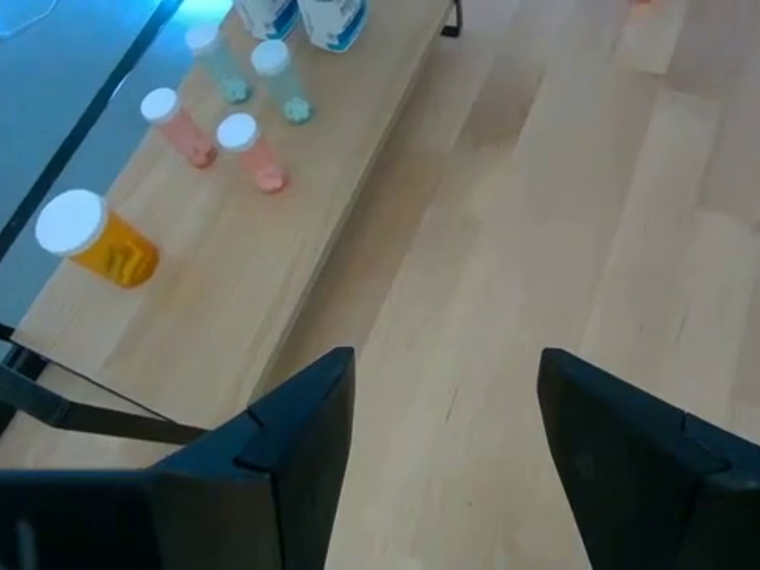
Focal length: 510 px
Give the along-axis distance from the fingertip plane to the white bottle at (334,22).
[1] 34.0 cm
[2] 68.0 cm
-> [1] 34.0 cm
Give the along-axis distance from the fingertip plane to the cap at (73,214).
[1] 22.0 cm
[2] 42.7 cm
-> [1] 22.0 cm
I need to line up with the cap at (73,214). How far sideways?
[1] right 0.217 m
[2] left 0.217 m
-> [2] left 0.217 m
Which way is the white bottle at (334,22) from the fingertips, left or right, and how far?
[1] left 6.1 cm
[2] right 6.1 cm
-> [1] left 6.1 cm
